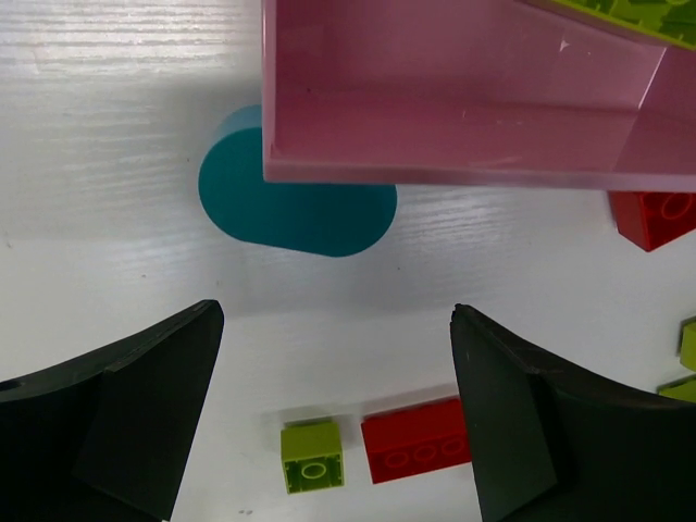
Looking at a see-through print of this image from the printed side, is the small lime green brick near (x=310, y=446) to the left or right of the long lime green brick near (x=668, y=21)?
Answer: Left
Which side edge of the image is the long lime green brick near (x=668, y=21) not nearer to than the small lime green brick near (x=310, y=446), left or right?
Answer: Left
